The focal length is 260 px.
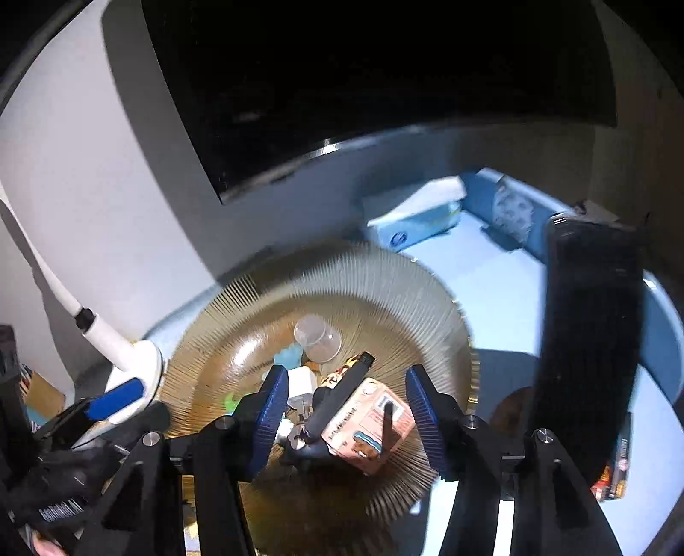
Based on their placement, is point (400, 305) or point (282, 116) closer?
point (282, 116)

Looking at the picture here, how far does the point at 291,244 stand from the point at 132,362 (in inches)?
13.08

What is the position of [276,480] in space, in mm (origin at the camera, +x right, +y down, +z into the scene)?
(-59, 155, 187)

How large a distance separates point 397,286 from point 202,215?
0.902ft

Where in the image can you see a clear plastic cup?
(319, 338)

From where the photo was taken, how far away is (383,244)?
339mm

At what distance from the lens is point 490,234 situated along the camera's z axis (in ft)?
1.09

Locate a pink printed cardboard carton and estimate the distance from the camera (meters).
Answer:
[368,421], 0.160 meters

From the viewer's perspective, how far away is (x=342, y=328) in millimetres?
279

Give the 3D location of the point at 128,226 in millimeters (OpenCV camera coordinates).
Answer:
(-305, -109, 268)

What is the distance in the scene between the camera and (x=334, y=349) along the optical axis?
0.856 feet

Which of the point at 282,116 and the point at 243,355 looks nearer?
the point at 282,116

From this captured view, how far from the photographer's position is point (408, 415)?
17.1 cm

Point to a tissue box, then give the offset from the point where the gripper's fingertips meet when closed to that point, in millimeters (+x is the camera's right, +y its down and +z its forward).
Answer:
(421,218), offset (102, -149, 200)

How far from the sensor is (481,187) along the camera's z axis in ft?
1.05

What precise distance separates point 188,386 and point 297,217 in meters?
0.27

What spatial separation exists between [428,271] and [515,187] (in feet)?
0.65

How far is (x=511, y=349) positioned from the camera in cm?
21.5

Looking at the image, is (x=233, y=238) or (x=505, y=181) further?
(x=233, y=238)

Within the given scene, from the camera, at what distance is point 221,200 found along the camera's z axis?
219 millimetres

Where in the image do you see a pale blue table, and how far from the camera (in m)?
(505, 308), 0.247 m
